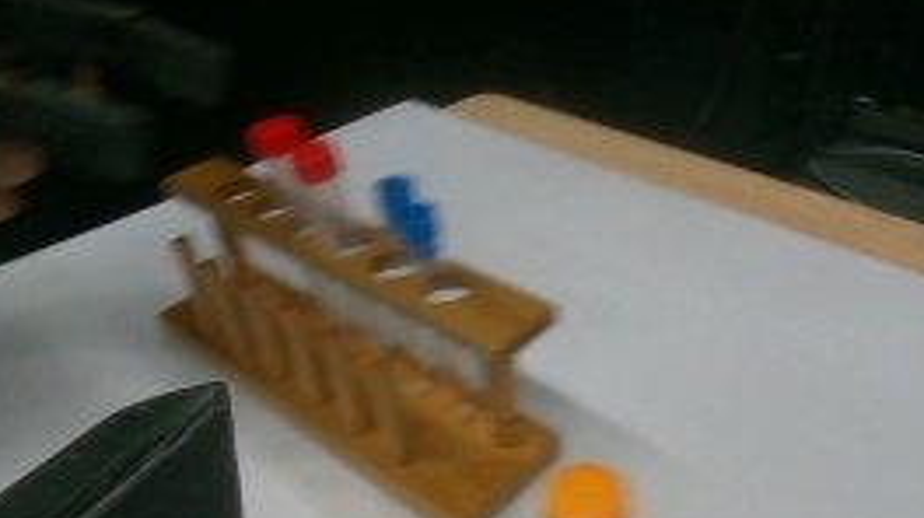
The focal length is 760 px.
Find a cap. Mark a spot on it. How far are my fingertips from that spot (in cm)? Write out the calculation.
Where the fingertips would meet: pixel (590, 414), depth ≈ 11.2 cm
Cap: pixel (586, 491), depth ≈ 18.0 cm
Forward = object depth - fingertip depth = 18.0 - 11.2 = 6.8 cm
Right of the fingertips ≈ 0.4 cm
Down from the fingertips ≈ 2.2 cm
Total distance = sqrt(forward^2 + right^2 + down^2) = sqrt(6.8^2 + 0.4^2 + 2.2^2) = 7.2 cm
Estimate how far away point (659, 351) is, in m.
0.410
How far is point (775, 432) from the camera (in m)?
0.361
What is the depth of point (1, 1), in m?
0.295
